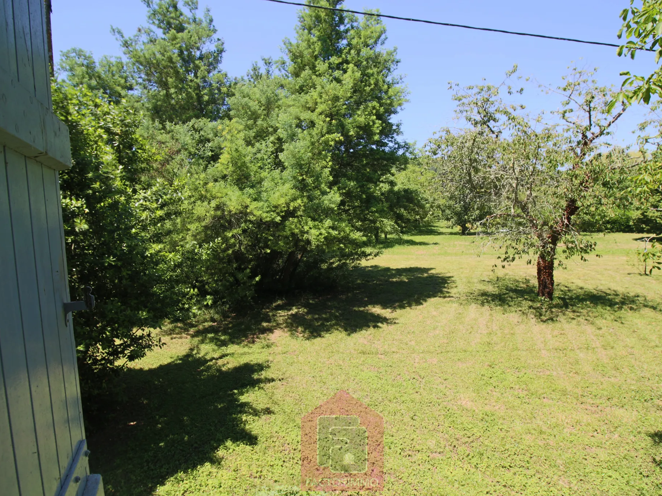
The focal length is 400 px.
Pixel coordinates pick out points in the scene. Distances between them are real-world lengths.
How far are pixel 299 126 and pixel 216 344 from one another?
6.43m

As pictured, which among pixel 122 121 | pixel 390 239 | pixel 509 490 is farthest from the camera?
pixel 390 239

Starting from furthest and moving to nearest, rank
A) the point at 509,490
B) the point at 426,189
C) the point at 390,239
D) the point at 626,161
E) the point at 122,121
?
the point at 390,239
the point at 426,189
the point at 626,161
the point at 122,121
the point at 509,490

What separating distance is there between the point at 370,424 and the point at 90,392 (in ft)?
11.4

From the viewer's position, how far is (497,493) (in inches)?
158

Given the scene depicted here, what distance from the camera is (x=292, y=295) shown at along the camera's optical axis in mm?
12611

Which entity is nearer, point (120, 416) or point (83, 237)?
point (83, 237)

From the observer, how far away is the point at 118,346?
507cm

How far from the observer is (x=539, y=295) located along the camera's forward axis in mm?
11021

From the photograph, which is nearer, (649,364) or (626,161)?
(649,364)

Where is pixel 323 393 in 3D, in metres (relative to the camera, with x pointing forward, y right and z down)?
(6.20, -0.12, 2.26)

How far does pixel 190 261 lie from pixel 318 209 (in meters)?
3.39

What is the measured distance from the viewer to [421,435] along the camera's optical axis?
198 inches

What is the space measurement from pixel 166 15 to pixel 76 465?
19.1m

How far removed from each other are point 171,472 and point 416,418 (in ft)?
10.1

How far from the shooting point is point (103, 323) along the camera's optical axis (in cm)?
463

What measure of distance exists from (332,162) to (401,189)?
2.83 m

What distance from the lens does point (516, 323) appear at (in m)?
9.38

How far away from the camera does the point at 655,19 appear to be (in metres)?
2.81

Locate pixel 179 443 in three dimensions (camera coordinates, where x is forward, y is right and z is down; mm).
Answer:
(4987, -1864, 2424)

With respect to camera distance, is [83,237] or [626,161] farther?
[626,161]

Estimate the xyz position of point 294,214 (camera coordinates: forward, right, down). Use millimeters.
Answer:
(9662, -866, -820)

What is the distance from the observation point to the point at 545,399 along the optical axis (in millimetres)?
5897
